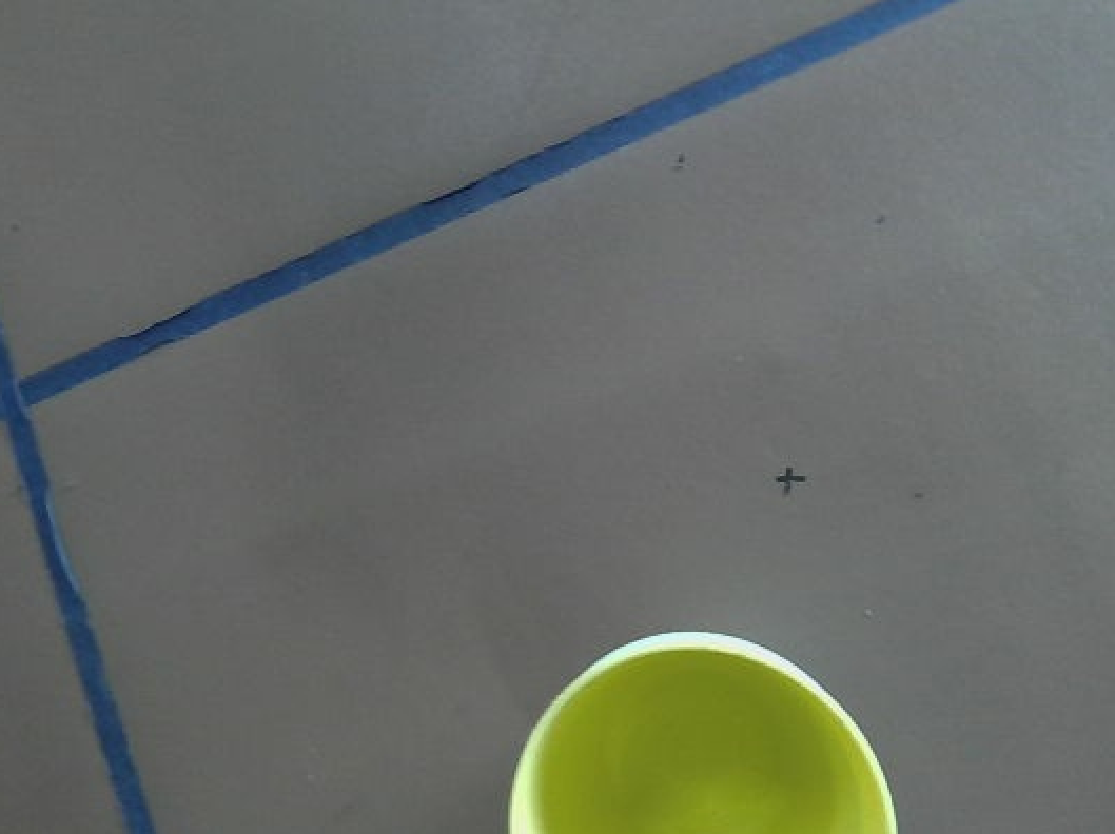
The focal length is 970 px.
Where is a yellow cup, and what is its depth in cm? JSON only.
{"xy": [702, 828], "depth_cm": 27.9}
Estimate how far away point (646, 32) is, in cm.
31.4
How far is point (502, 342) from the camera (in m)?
0.313
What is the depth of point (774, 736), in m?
0.276
